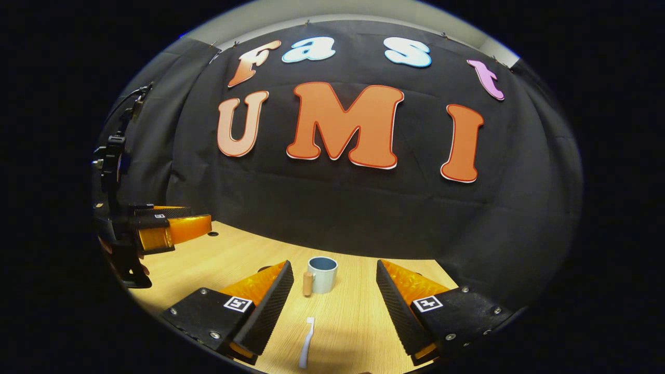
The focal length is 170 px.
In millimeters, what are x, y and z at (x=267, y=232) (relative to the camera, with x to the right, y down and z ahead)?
(-277, 196, 644)

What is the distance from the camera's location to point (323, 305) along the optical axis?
0.301 metres

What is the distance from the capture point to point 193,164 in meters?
0.532

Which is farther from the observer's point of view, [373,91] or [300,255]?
[300,255]

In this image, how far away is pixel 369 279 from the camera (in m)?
0.423

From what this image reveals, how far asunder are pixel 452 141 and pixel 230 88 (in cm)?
91.3

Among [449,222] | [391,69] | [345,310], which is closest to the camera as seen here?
[345,310]

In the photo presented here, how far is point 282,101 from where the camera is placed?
482 mm

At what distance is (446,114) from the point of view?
39.6 cm

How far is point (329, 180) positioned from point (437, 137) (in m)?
0.387

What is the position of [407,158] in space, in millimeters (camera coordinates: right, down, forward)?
(225, -113, 465)

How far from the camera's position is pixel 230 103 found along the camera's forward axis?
0.515 meters

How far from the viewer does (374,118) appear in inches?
17.51

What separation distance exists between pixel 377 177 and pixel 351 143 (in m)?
0.145

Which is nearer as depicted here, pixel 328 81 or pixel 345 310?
pixel 345 310

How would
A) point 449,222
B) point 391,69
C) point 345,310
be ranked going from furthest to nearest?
point 449,222
point 391,69
point 345,310

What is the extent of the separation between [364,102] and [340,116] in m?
0.091

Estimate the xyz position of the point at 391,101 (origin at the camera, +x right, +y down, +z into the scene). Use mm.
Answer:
(177, -313, 419)

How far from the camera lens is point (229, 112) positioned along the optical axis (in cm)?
52.7

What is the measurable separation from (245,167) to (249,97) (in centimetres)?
32.4

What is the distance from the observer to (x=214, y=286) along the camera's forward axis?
0.272 m

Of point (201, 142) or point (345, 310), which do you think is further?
point (201, 142)

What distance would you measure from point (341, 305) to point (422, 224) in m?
0.400
